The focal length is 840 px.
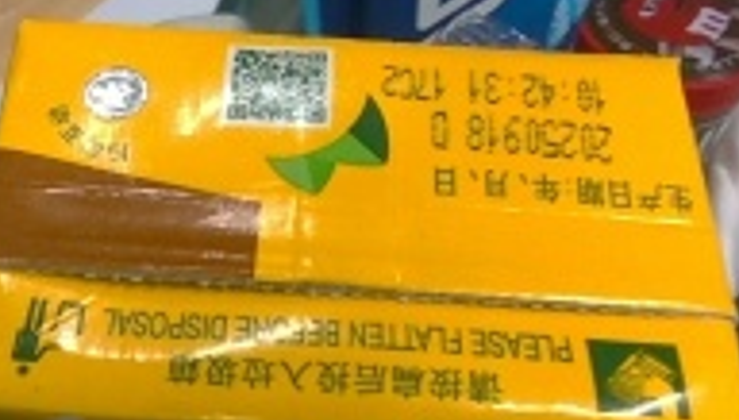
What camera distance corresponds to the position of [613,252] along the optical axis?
79 mm

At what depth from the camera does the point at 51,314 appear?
69 millimetres

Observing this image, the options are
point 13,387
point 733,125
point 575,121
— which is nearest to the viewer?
point 13,387

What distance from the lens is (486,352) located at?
73mm

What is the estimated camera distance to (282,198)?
77 mm

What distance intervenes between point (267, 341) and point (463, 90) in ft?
0.107

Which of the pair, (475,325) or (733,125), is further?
(733,125)

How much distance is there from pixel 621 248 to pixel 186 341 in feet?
0.130

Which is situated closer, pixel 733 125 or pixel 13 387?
pixel 13 387

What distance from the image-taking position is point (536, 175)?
8.2 centimetres

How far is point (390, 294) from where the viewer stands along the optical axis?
74 millimetres

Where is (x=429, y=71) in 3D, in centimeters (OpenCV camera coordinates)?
(0.6, -1.4, 8.6)

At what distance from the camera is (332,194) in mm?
78

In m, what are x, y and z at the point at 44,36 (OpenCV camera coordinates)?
(-0.033, -0.018, 0.083)

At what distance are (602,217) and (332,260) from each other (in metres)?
0.025

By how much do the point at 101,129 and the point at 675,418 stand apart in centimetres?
5.6

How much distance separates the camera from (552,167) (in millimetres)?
83

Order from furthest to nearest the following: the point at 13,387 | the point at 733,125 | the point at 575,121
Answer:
the point at 733,125 > the point at 575,121 > the point at 13,387

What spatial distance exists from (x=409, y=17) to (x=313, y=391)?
145 mm

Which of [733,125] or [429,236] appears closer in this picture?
[429,236]

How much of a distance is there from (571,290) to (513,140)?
0.016 metres

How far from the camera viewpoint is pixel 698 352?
0.247ft

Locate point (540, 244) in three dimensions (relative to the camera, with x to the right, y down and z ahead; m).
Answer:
(0.015, 0.003, 0.079)
